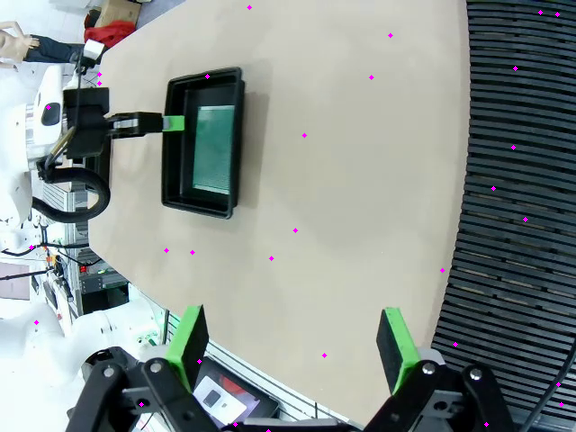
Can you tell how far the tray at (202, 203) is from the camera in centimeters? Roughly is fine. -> 45 cm
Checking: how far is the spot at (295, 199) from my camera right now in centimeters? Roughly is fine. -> 37 cm
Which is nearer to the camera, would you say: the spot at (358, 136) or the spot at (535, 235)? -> the spot at (535, 235)
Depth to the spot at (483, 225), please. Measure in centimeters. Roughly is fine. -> 23 cm
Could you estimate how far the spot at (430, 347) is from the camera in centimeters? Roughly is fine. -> 28 cm
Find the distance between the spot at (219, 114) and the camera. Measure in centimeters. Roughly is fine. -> 43 cm
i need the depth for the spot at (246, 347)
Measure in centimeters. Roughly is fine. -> 45 cm
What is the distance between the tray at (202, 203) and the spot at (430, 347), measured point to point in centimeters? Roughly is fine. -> 35 cm
